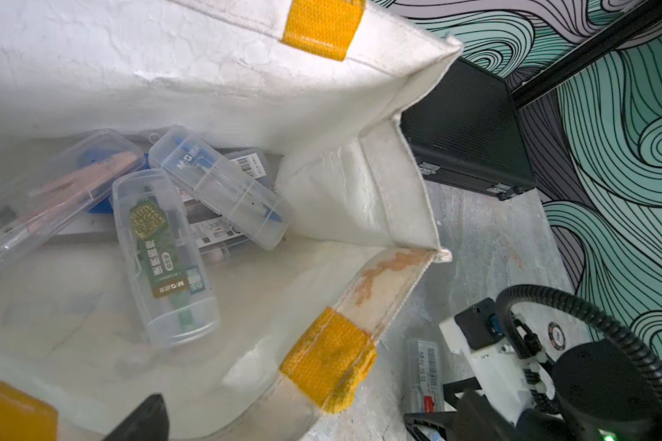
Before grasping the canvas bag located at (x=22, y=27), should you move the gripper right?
no
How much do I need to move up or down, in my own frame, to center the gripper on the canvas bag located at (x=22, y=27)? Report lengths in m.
Target offset 0.089 metres up.
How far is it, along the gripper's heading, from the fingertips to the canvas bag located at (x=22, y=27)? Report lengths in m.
0.092 metres along the approach axis.
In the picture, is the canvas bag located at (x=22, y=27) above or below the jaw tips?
In the picture, the canvas bag located at (x=22, y=27) is above the jaw tips.
